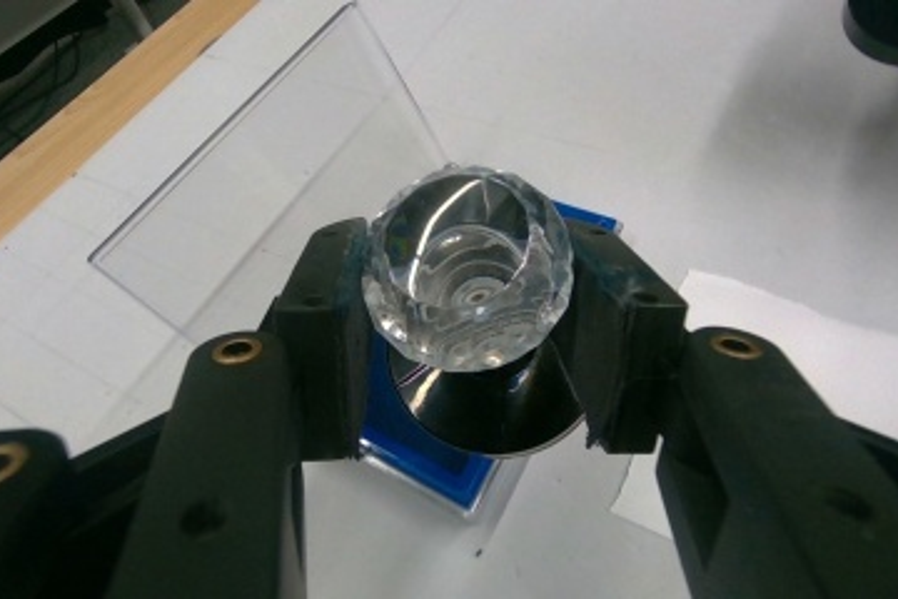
Q: camera to the small white paper sheet at (x=884, y=378) distance pls
(in centimetres) Number only.
A: 19.4
Q: Looking at the picture, what's the actual width of the faceted crystal knob at (x=447, y=275)? (in centimetres) Number only.
A: 3.6
Q: Quick one: depth of the faceted crystal knob at (x=447, y=275)? (in centimetres) Number only.
A: 9.7
